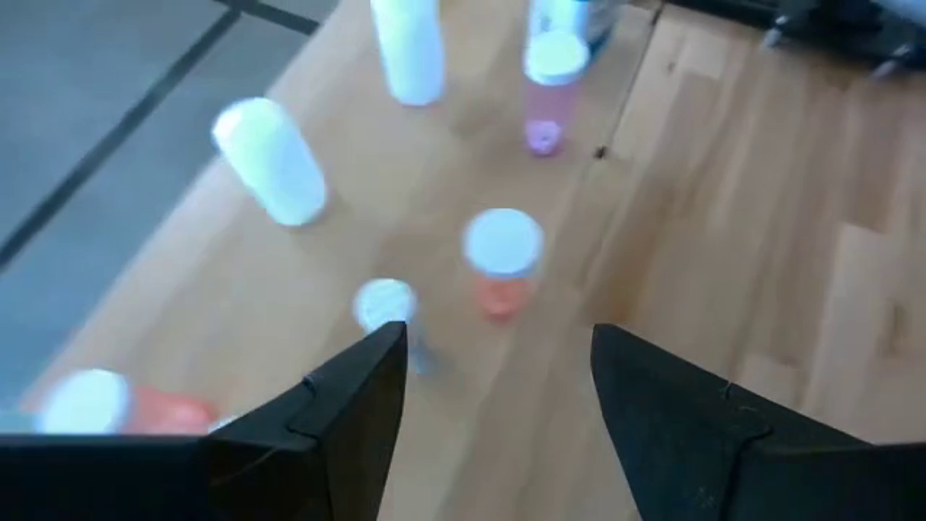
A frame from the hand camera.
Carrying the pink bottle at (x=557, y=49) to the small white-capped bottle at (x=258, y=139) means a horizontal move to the left in the frame.
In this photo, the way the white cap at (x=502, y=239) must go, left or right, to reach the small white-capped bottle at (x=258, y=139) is left.
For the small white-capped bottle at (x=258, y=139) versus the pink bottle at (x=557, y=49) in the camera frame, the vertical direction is down.
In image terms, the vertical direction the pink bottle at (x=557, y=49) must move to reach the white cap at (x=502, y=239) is down.
